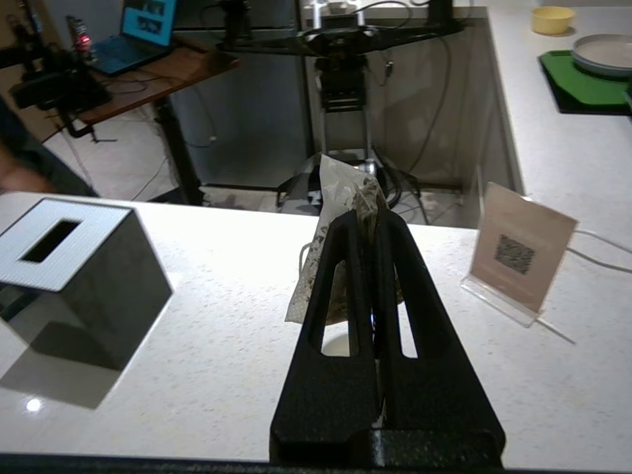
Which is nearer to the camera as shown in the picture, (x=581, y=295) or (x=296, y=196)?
(x=581, y=295)

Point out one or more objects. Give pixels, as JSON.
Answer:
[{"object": "tea bag", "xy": [337, 191]}]

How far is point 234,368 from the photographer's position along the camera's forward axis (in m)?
0.503

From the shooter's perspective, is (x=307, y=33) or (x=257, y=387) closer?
(x=257, y=387)

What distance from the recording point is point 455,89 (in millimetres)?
1526

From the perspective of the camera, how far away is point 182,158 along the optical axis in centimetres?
167.9

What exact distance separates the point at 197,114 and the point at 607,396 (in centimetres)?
173.2

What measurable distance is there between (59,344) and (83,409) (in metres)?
0.082

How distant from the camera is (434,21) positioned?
1.299m

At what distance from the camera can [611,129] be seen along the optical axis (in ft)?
2.526

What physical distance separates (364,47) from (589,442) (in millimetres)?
1138

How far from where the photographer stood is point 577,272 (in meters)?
0.540

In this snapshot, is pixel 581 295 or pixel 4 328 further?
pixel 4 328

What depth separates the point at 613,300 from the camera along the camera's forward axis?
1.647 feet

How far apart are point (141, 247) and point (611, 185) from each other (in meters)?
0.718

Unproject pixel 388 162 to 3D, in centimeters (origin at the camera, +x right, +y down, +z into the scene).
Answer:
(30.6, -31.2, 177.2)

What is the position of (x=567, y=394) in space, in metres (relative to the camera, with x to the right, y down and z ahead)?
(0.266, 0.168, 0.428)

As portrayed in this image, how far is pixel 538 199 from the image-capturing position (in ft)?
2.162
